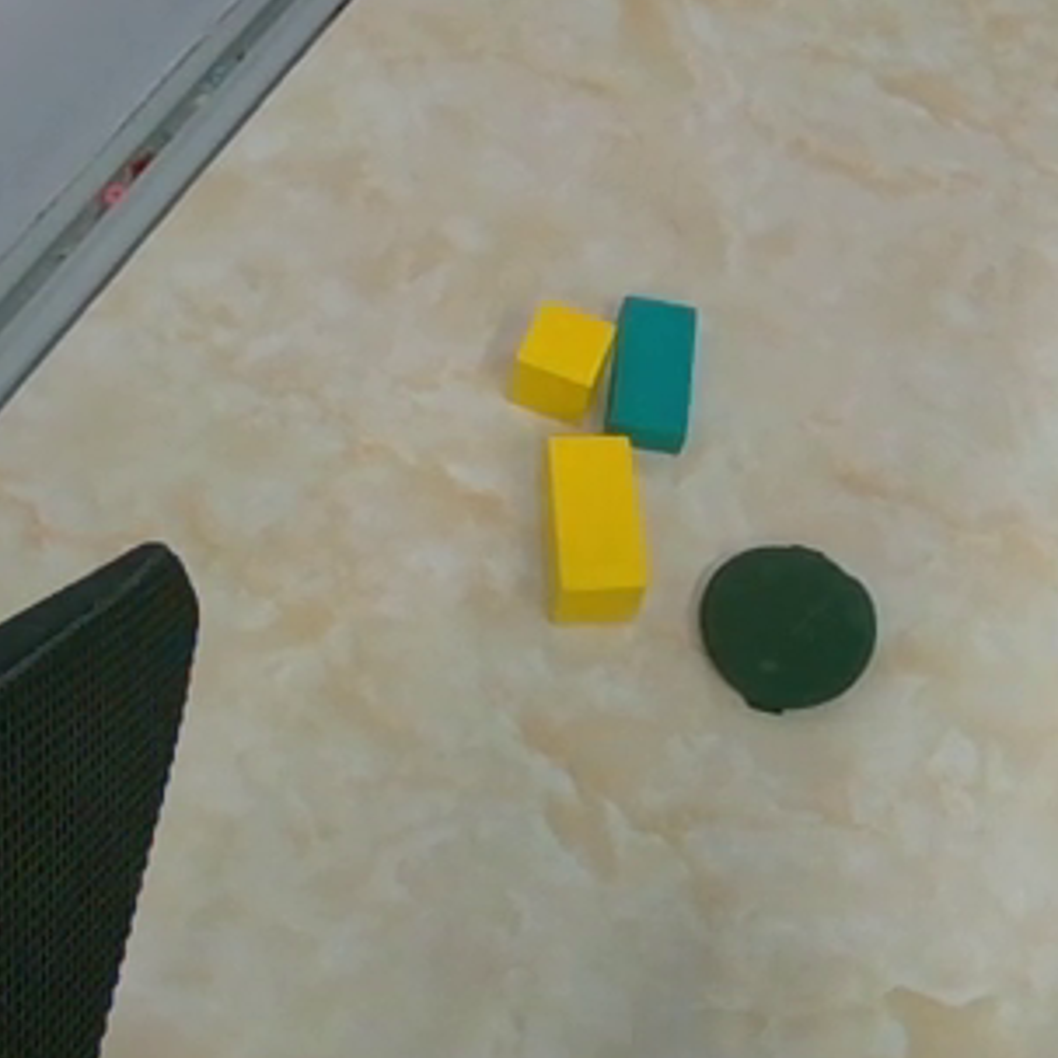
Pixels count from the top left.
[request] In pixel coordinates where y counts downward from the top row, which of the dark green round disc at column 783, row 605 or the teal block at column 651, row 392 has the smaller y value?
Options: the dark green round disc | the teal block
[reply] the teal block
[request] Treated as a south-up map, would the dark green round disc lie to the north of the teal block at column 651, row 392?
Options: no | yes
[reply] yes
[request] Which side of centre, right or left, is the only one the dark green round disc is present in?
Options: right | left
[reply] right
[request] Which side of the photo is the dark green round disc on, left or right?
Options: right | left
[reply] right
